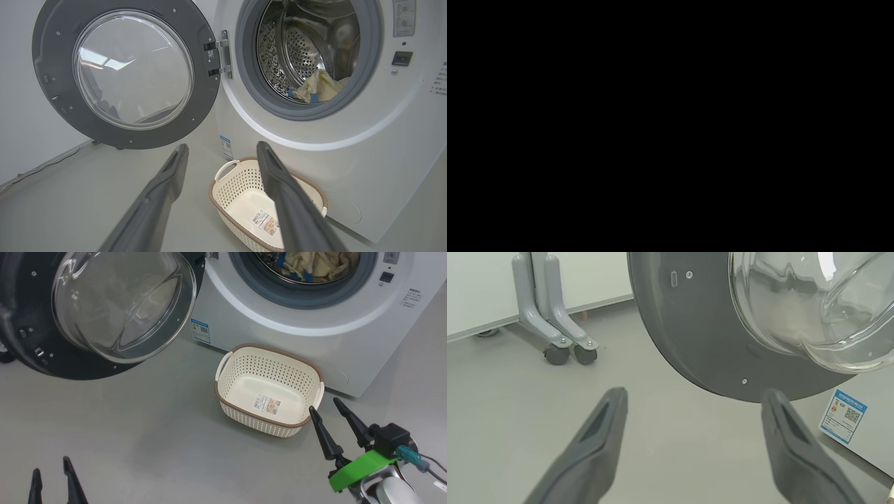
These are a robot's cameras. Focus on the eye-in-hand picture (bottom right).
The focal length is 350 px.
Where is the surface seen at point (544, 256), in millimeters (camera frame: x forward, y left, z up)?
(940, 340, 330)

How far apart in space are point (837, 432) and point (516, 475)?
0.640 meters

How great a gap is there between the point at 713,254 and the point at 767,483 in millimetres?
497

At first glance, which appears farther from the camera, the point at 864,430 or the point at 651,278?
the point at 864,430

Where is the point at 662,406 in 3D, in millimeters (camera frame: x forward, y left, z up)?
(832, 18, -67)

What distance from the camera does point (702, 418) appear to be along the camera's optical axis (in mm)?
803

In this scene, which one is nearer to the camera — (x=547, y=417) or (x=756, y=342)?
(x=756, y=342)

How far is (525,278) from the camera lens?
0.970 meters

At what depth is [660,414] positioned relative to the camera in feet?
2.665

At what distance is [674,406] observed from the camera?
0.833 meters

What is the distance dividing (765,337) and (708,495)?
376mm

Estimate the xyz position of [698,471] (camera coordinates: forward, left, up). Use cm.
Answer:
(68.8, -5.6, -18.0)

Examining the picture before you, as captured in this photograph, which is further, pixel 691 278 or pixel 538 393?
pixel 538 393

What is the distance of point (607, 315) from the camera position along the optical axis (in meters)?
1.191

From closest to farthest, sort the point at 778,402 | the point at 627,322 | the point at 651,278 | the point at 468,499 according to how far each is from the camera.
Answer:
the point at 778,402 → the point at 651,278 → the point at 468,499 → the point at 627,322

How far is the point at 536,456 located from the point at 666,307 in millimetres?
508

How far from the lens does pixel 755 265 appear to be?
31.9cm

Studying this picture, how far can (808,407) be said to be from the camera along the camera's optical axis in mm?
815

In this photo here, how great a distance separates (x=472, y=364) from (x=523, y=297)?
228 mm

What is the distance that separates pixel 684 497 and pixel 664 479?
0.052m

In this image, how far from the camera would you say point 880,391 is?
61.3 centimetres

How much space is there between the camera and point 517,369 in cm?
93.4

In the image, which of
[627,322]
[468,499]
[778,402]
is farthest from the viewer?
[627,322]
